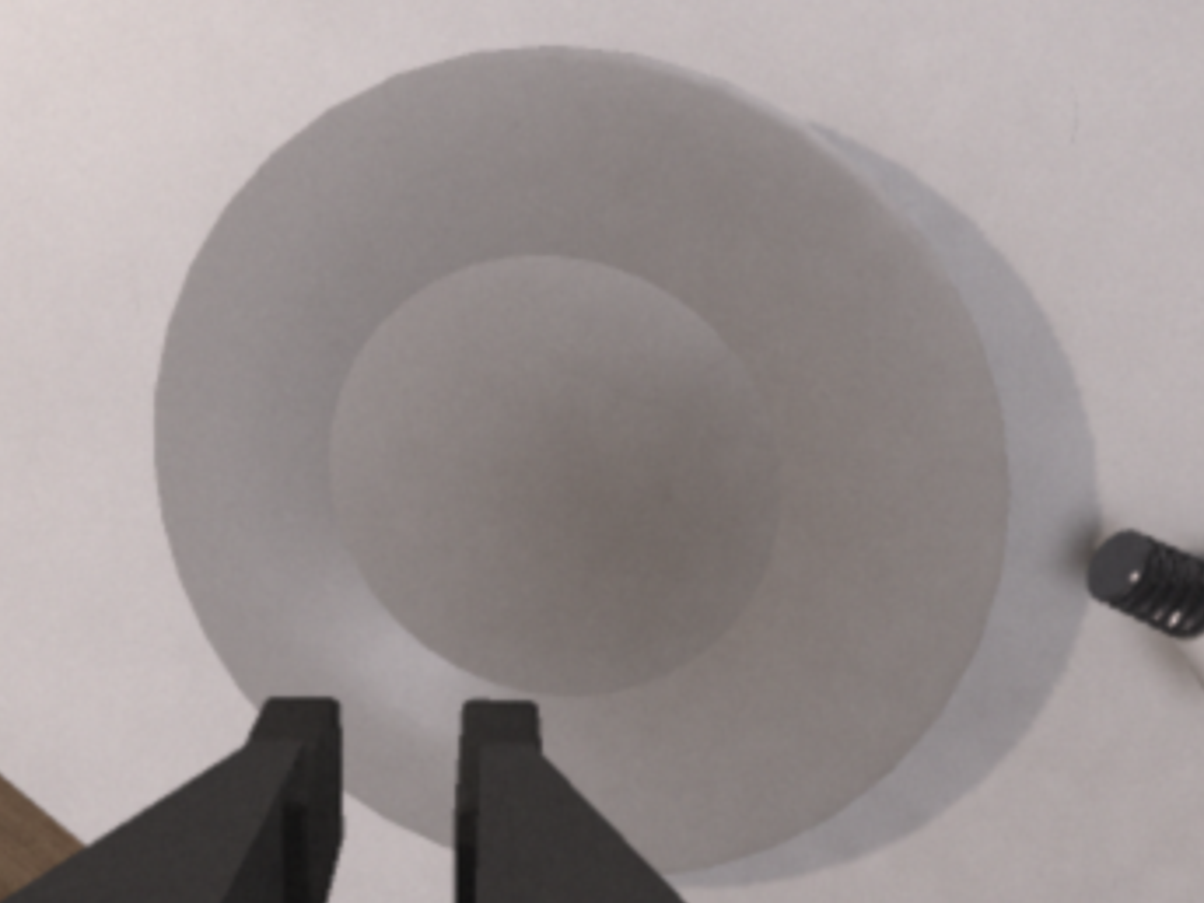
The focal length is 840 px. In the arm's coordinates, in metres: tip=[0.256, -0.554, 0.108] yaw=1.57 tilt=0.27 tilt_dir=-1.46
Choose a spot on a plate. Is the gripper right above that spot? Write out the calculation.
Plate: pixel (586, 446)
Going straight down, the gripper lands at: (571, 481)
Error right in the picture ≈ 0.003 m
Error up in the picture ≈ 0.010 m
Picture right, in the arm's axes = (cos(yaw), sin(yaw)) = (cos(1.57), sin(1.57)) = (0.001, 1.000)
Picture up, in the arm's axes = (-sin(yaw), cos(yaw)) = (-1.000, 0.001)
Move = error right × picture right + error up × picture up = 0.003 × (0.001, 1.000) + 0.010 × (-1.000, 0.001) = (-0.010, 0.003) m
Target = tip + move = (0.256, -0.554) + (-0.010, 0.003) = (0.246, -0.551) m
Distance to move = √((-0.010)² + 0.003²) = 0.010 m
Lined up (within 0.02 m)? 0.010 < 0.02, so yes
